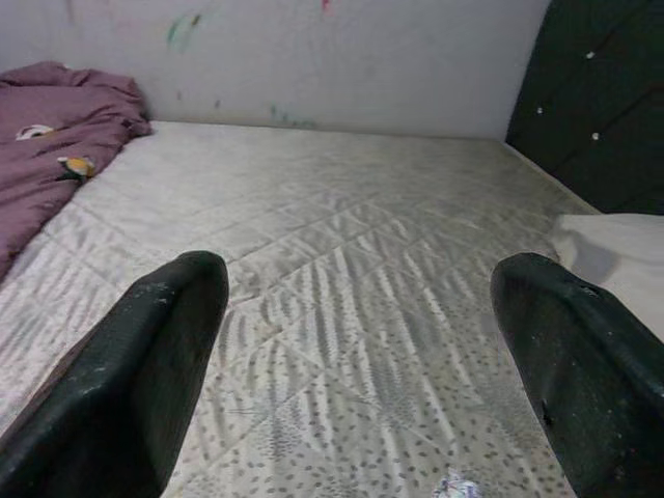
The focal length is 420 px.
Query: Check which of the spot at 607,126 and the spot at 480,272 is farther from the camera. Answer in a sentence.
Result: The spot at 607,126 is further.
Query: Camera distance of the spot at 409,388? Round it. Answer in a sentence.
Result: I'd say 57 cm.
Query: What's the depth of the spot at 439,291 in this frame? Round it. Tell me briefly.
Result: Roughly 76 cm from the viewpoint.
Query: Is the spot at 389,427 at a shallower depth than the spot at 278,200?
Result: yes
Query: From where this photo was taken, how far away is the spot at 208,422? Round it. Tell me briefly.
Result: 50 cm or so.
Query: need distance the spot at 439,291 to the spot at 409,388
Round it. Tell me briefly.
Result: Around 24 cm.
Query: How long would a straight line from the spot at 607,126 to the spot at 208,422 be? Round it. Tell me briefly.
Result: Somewhere around 118 cm.
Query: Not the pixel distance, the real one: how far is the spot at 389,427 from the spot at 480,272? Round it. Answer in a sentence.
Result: They're about 42 cm apart.
